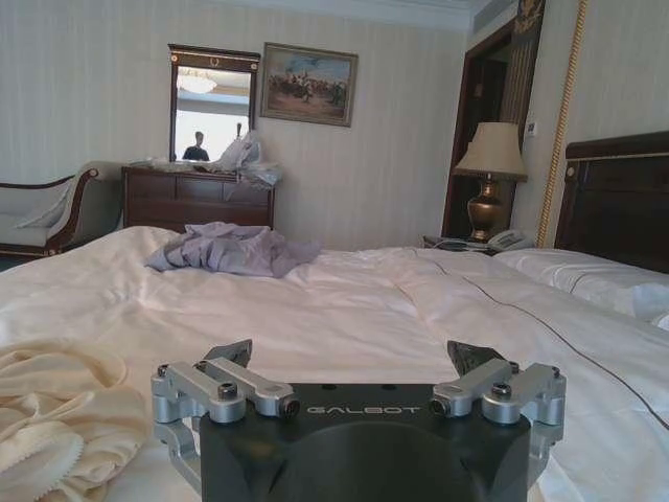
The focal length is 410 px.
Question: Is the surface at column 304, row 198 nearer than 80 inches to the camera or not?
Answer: No.

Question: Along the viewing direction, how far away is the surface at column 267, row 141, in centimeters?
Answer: 360.4 centimeters.

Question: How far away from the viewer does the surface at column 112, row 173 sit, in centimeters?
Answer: 299.9 centimeters.

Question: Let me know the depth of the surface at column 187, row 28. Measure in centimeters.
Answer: 338.1 centimeters.

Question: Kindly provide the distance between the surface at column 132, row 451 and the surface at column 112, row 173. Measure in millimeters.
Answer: 3059 millimeters.

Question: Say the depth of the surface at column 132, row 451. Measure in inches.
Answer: 15.7 inches.

